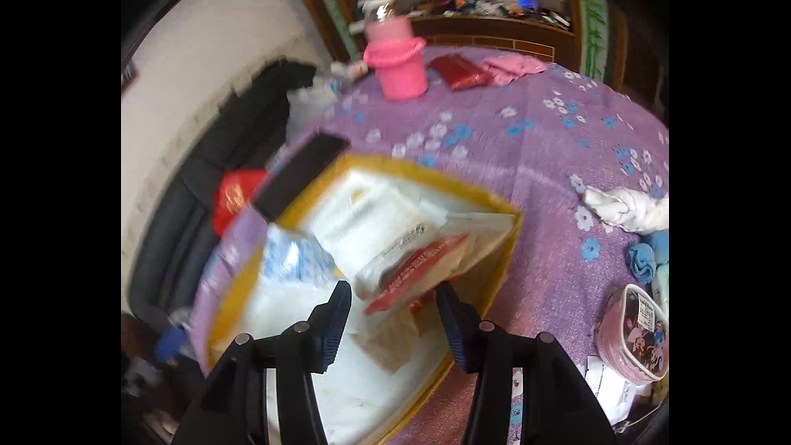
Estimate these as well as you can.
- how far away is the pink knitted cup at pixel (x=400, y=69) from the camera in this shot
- As far as I can tell, the pink knitted cup at pixel (x=400, y=69) is 246 mm from the camera.
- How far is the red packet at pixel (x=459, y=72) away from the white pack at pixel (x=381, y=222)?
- Between the red packet at pixel (x=459, y=72) and the white pack at pixel (x=381, y=222), the distance is 328 mm.
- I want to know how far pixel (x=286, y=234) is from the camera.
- The distance between the lens and pixel (x=286, y=234) is 180 mm.
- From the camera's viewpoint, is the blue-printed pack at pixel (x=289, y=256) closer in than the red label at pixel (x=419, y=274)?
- no
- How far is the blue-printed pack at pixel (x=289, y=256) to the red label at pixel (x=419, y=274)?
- Between the blue-printed pack at pixel (x=289, y=256) and the red label at pixel (x=419, y=274), the distance is 123 mm.
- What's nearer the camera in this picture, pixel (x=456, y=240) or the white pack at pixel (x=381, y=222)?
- Comparing pixel (x=456, y=240) with the white pack at pixel (x=381, y=222), the nearer to the camera is pixel (x=456, y=240).
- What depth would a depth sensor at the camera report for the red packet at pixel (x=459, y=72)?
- In this image, the depth of the red packet at pixel (x=459, y=72) is roughly 283 mm.
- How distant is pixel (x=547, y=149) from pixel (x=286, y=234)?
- The distance from pixel (x=286, y=234) to pixel (x=547, y=149) is 298 mm.
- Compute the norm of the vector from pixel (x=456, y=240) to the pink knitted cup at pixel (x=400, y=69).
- The estimated distance from the pink knitted cup at pixel (x=400, y=69) to pixel (x=456, y=240) is 278 mm.
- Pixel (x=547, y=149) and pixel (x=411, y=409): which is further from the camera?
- In terms of distance to the camera, between pixel (x=547, y=149) and pixel (x=411, y=409) the larger belongs to pixel (x=547, y=149).
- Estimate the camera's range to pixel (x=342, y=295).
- Pixel (x=342, y=295) is at a depth of 100 mm.
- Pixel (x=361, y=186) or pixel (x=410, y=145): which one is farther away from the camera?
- Between pixel (x=361, y=186) and pixel (x=410, y=145), the object deeper in the scene is pixel (x=410, y=145).
